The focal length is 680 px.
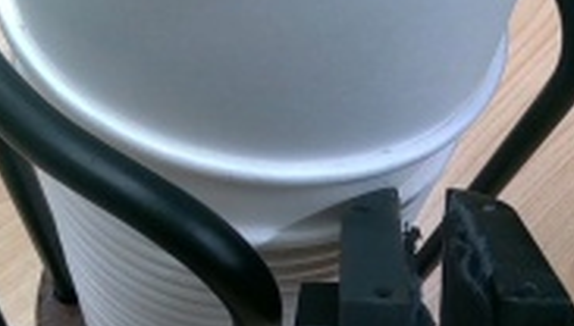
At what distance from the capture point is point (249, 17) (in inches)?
2.97

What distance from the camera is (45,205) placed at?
155mm

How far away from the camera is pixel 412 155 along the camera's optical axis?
0.09 meters

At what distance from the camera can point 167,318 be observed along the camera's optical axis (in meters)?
0.12

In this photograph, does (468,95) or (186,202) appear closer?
(186,202)

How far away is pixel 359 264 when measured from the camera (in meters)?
0.08

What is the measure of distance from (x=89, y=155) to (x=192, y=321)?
0.06m

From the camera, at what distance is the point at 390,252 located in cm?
7.8

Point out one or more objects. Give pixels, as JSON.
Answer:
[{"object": "black wire holder", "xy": [79, 167]}]

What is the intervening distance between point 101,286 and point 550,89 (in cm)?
9.0

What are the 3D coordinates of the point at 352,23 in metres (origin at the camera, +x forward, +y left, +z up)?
(0.076, -0.007, 0.015)

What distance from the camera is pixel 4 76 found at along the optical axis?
76 millimetres

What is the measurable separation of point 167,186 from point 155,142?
0.01 metres

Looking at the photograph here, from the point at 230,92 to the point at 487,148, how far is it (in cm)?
19.7

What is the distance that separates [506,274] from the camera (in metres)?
0.08

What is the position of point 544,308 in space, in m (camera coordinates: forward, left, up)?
(0.071, -0.028, -0.016)
